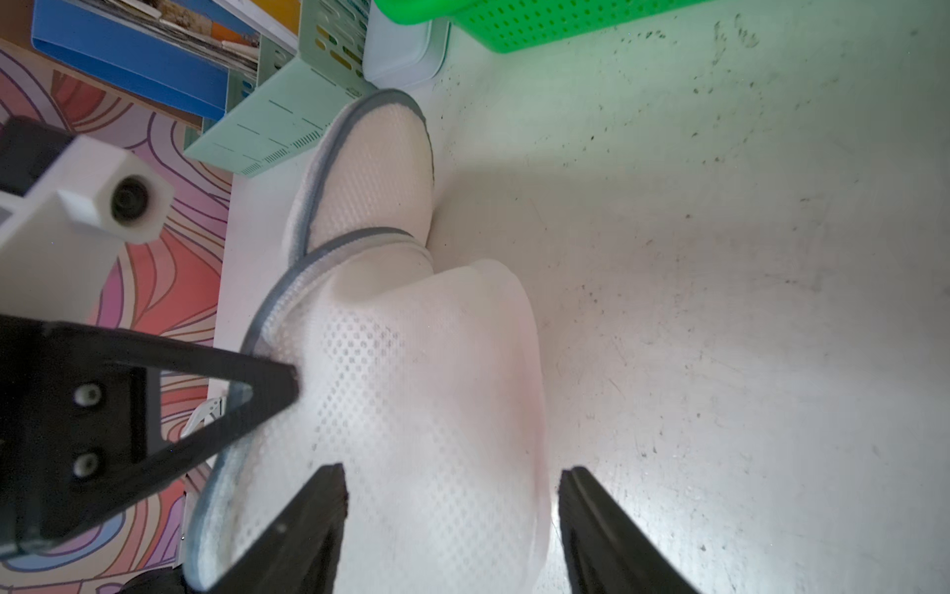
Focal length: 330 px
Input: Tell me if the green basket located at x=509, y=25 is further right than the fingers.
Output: yes
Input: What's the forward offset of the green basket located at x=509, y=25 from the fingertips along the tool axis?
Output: about 0.212 m
